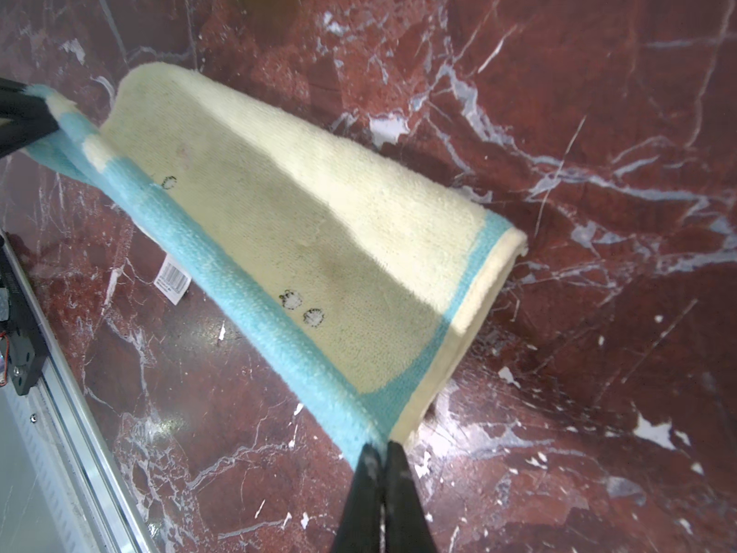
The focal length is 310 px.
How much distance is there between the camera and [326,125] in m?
0.169

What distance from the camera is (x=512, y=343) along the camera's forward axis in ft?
0.421

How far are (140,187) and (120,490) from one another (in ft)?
0.902

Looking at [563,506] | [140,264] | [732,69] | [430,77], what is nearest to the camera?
[732,69]

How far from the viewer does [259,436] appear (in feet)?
0.648

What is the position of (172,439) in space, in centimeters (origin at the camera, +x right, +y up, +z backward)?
(-14.7, -11.5, -24.0)

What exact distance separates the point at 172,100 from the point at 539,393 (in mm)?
244

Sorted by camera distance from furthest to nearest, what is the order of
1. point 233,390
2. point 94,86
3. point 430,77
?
1. point 94,86
2. point 233,390
3. point 430,77

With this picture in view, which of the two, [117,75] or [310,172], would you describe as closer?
[310,172]

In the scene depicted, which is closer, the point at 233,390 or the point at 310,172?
the point at 310,172

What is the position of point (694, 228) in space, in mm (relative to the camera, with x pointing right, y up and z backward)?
(110, 15, -101)

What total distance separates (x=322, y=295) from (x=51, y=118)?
16.6 centimetres

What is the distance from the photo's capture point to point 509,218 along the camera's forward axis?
128 mm

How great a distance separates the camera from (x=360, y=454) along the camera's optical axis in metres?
0.091

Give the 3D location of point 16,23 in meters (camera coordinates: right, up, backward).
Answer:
(-0.390, 0.265, -0.362)

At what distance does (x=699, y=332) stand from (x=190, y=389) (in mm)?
276

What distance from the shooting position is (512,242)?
0.112 metres

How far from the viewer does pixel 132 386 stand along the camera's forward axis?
0.264m

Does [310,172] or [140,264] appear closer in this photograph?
[310,172]

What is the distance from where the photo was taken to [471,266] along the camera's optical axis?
11.7 centimetres

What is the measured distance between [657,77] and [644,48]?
1.1 cm

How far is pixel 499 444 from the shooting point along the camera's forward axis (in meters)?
0.131
